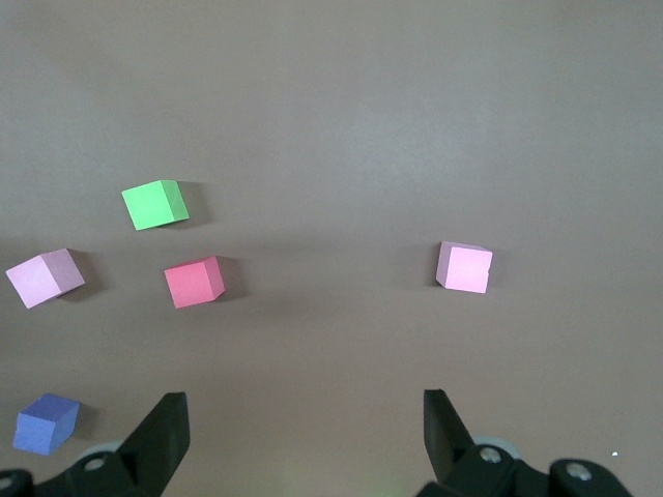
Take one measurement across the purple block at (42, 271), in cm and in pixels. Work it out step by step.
Actual span ~ 6.2 cm
Edges: (35, 257), (55, 296)
Span in pixels = sqrt((55 - 35)**2 + (296 - 257)**2) = 44 px
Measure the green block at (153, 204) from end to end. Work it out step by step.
Actual span ~ 7.7 cm
Edges: (128, 212), (182, 197)
Span in pixels = sqrt((182 - 128)**2 + (212 - 197)**2) = 56 px
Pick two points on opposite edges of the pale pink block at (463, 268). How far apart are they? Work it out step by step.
Actual span ~ 6.4 cm
Edges: (460, 289), (467, 245)
Span in pixels = sqrt((467 - 460)**2 + (289 - 245)**2) = 45 px
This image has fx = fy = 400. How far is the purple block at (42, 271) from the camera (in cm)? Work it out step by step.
Depth = focal length * actual span / span in pixels = 400 * 6.2 / 44 = 56.4 cm
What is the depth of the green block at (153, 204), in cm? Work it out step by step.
Depth = focal length * actual span / span in pixels = 400 * 7.7 / 56 = 55.0 cm
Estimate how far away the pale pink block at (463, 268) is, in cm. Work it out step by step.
Depth = focal length * actual span / span in pixels = 400 * 6.4 / 45 = 56.9 cm
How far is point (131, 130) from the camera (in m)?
0.60
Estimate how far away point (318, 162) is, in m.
0.61
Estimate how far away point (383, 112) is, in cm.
59.4
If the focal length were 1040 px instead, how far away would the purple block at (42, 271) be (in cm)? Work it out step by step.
Depth = focal length * actual span / span in pixels = 1040 * 6.2 / 44 = 146.5 cm
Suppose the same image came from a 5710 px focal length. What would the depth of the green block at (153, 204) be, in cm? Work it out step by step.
Depth = focal length * actual span / span in pixels = 5710 * 7.7 / 56 = 785.1 cm
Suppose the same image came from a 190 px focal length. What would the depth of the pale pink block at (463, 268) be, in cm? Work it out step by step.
Depth = focal length * actual span / span in pixels = 190 * 6.4 / 45 = 27.0 cm
